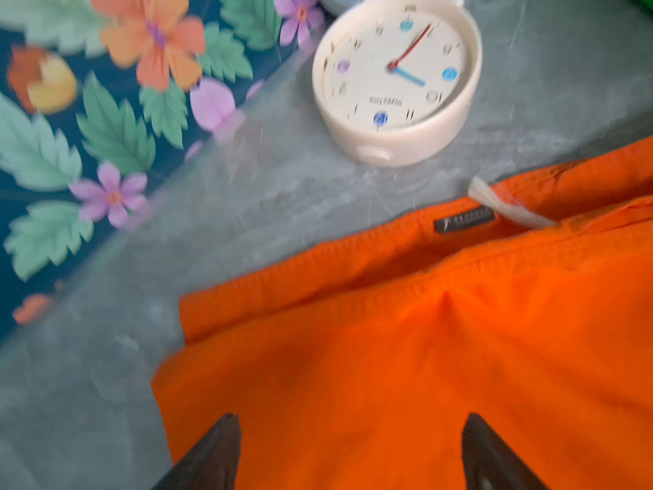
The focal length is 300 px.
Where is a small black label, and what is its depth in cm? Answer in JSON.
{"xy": [477, 216], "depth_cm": 20.7}
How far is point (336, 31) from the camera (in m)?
0.24
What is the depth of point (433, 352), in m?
0.19
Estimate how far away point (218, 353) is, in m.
0.21
